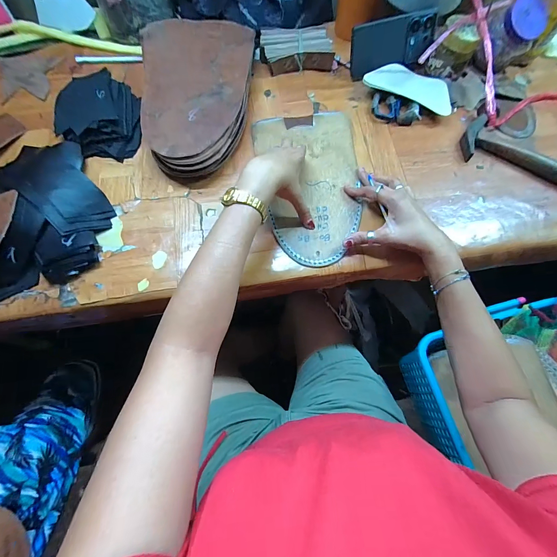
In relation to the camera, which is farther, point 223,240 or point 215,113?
point 215,113

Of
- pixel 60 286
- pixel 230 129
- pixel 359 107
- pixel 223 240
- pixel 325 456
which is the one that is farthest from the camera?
pixel 359 107

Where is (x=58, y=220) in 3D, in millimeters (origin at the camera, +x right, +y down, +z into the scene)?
(-323, -86, 418)

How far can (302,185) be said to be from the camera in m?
0.467

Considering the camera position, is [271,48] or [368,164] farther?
[271,48]

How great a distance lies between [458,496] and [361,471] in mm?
69

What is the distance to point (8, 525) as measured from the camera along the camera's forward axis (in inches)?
19.71

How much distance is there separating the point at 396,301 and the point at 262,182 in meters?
0.614

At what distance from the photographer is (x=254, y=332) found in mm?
856

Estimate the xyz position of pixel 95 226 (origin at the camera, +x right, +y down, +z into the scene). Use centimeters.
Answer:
(-28.0, -7.9, 43.6)

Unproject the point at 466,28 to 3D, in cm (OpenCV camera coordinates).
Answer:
(31.8, -42.5, 48.3)

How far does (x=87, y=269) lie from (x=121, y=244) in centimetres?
6.0

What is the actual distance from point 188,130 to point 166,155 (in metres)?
0.058

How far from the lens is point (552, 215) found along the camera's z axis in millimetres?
441

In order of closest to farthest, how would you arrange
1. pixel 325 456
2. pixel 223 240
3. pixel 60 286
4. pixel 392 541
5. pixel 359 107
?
pixel 392 541
pixel 325 456
pixel 223 240
pixel 60 286
pixel 359 107

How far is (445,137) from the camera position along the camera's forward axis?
508 mm

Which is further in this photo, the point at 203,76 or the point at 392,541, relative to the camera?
the point at 203,76

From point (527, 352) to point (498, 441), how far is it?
254 millimetres

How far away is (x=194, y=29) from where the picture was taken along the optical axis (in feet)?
1.700

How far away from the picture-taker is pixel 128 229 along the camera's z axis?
1.457 ft

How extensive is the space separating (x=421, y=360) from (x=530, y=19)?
61.0cm

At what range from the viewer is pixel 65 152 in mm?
477

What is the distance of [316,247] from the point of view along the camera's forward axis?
16.93 inches
